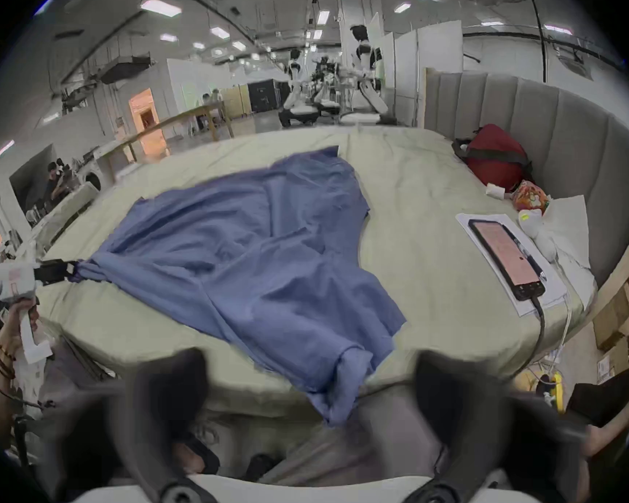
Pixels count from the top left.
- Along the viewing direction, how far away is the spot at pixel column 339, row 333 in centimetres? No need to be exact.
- 17 cm.
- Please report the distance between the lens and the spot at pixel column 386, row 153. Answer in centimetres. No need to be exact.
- 55 cm.
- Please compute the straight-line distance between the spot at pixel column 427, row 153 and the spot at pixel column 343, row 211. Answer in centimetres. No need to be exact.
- 48 cm.
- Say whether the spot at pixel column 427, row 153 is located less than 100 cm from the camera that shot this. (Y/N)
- Y.
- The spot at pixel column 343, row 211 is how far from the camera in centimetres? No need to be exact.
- 32 cm.
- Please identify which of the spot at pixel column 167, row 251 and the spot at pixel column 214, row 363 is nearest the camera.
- The spot at pixel column 214, row 363.
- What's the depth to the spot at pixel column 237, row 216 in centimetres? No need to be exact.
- 33 cm.
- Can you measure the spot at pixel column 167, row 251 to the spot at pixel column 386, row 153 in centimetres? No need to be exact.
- 60 cm.
